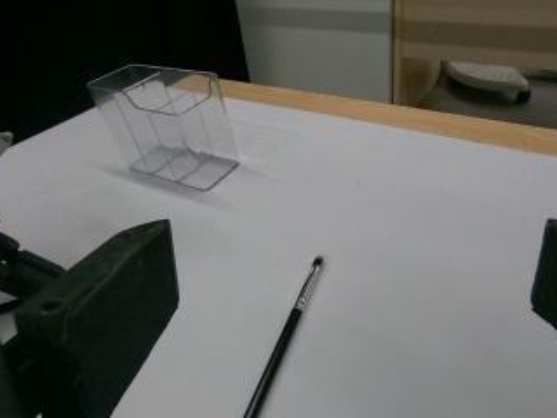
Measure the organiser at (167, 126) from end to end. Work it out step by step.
Physical size ≈ 14.3 cm
Opposite edges: (146, 65), (195, 188)
Apparent size = sqrt((195 - 146)^2 + (188 - 65)^2) = 132 px
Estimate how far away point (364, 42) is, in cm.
147.2
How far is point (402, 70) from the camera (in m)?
1.52
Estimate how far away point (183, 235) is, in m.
0.34
